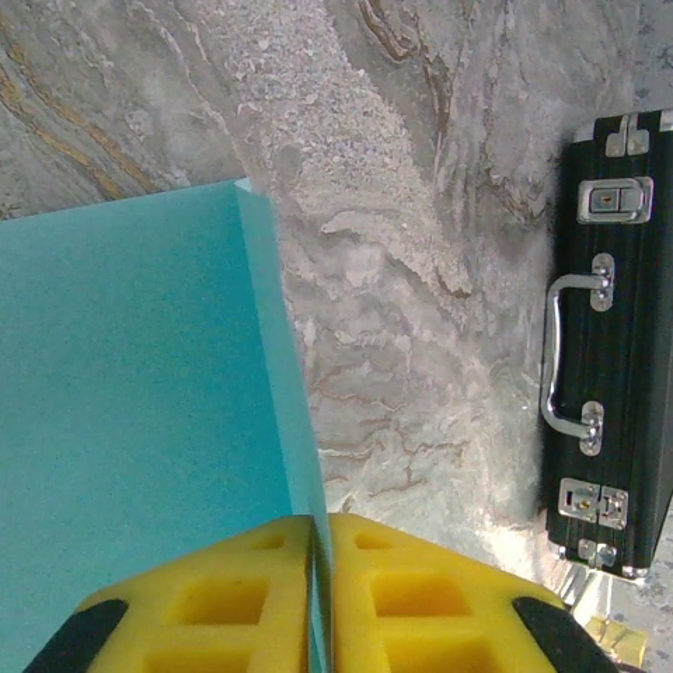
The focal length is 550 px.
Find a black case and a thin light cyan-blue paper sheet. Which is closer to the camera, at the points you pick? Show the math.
Black case: at (621, 307), depth ≈ 33.4 cm
Thin light cyan-blue paper sheet: at (80, 391), depth ≈ 10.9 cm
Comparison: 10.9 < 33.4
Closer: thin light cyan-blue paper sheet
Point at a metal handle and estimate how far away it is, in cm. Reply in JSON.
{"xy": [600, 281], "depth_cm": 33.5}
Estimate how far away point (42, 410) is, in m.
0.106
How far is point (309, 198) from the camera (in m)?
0.171
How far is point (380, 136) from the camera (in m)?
0.198
